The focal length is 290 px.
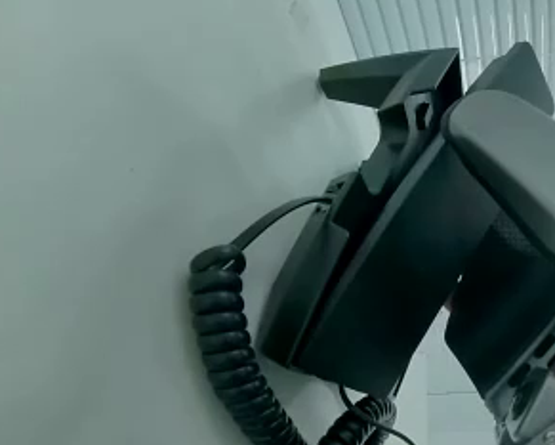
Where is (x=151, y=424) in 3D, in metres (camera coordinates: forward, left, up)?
(0.071, 0.040, -0.052)

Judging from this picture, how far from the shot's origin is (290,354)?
10.6 cm

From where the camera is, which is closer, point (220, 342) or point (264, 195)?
point (220, 342)

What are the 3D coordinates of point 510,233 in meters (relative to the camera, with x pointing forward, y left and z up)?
(0.115, -0.113, 0.002)

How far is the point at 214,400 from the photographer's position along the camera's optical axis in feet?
0.297

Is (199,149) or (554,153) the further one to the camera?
(199,149)

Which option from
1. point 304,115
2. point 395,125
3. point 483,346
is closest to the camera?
point 483,346

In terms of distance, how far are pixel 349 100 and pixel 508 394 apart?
0.209m

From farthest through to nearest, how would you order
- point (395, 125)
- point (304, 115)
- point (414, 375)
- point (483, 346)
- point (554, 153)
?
point (414, 375) → point (304, 115) → point (395, 125) → point (483, 346) → point (554, 153)

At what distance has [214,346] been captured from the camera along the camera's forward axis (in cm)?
8.6

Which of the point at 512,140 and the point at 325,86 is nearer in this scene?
the point at 512,140

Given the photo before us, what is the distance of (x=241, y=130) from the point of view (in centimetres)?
14.0

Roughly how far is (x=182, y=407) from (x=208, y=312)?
0.102ft

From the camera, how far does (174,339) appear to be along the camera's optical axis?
8.8cm

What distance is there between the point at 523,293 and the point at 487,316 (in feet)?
0.071

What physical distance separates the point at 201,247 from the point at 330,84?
15.8 cm

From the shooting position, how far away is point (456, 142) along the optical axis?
9.0 centimetres

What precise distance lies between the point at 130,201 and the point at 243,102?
78 mm

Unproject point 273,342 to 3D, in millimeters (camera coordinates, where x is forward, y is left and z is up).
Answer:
(111, 3, -47)

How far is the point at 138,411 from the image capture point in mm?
70

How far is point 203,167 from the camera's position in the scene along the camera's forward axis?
117 millimetres

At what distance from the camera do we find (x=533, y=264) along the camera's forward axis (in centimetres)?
10.1
